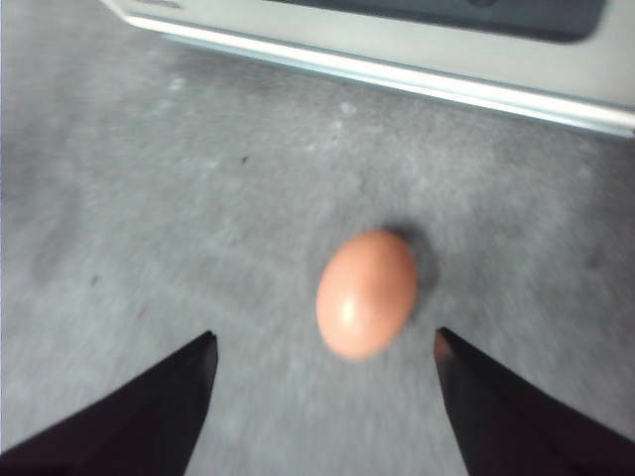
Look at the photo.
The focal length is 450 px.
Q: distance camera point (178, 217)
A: ~275 millimetres
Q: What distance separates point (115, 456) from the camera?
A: ~74 millimetres
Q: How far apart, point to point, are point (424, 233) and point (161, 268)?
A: ~157 millimetres
